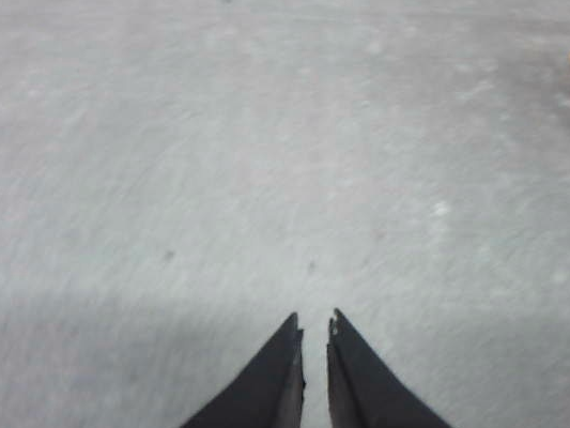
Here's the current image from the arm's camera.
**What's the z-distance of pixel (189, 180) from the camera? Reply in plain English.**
It's about 28.9 cm away.

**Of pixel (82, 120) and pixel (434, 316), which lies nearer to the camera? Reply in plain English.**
The closer one is pixel (434, 316).

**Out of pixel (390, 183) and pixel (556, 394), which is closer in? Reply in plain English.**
Pixel (556, 394) is in front.

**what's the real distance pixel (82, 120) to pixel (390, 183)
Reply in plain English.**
About 19.9 cm.

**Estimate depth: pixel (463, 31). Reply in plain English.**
Its depth is about 38.9 cm.

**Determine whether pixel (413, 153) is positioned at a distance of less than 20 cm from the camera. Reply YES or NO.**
NO

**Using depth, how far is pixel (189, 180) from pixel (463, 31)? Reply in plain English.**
Straight line: 25.9 cm.

